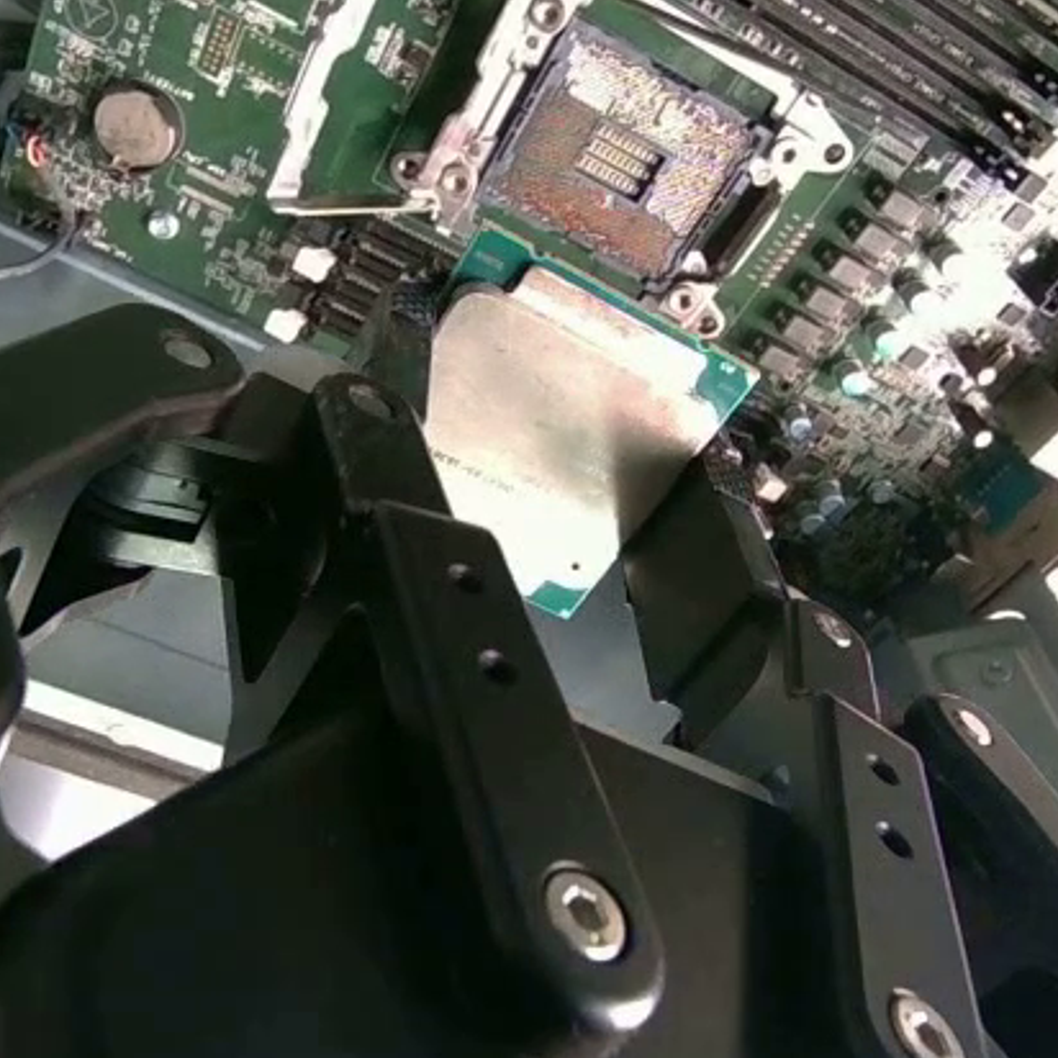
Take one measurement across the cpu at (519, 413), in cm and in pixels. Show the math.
Actual span ≈ 4.0 cm
Edges: (430, 361), (661, 496)
Span in the image = √((661 - 430)² + (496 - 361)²) = 268 px
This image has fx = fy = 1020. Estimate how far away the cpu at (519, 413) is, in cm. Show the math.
Depth = focal length × actual span / span in the image = 1020 × 4.0 / 268 = 15.2 cm
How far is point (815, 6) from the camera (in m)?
0.24
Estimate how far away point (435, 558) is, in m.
0.09
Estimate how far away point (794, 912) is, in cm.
8.2
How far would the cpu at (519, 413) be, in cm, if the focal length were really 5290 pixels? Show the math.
Depth = focal length × actual span / span in the image = 5290 × 4.0 / 268 = 79.0 cm
